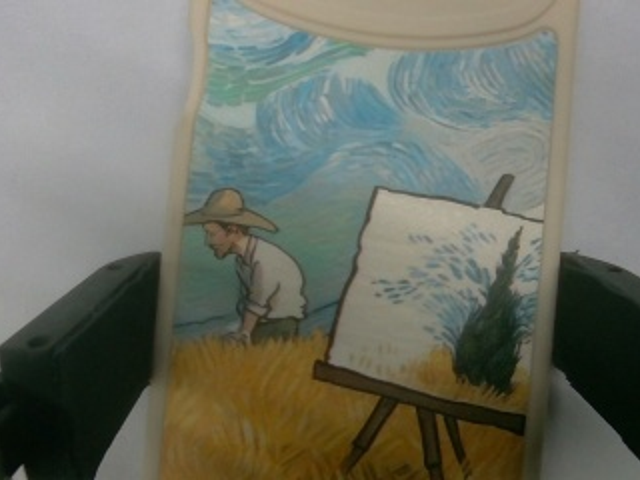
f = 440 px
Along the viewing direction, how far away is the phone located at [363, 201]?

approx. 7.6cm

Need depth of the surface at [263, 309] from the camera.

approx. 7.5cm

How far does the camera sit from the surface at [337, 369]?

approx. 7.4cm

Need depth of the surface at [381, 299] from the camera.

approx. 7.5cm

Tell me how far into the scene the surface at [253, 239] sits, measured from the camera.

approx. 7.5cm

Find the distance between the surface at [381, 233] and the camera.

approx. 7.5cm

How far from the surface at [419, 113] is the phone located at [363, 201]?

approx. 1.8cm

